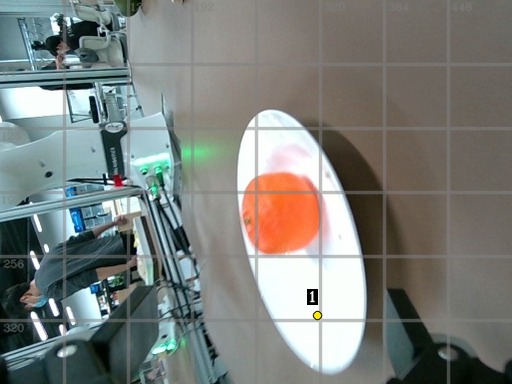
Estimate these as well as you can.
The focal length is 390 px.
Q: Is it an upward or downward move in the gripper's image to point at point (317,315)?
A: Shift down, then it points at point (317,315).
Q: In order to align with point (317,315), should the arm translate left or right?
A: I'm going with right.
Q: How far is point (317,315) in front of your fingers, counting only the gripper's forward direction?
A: It's 15.1 cm.
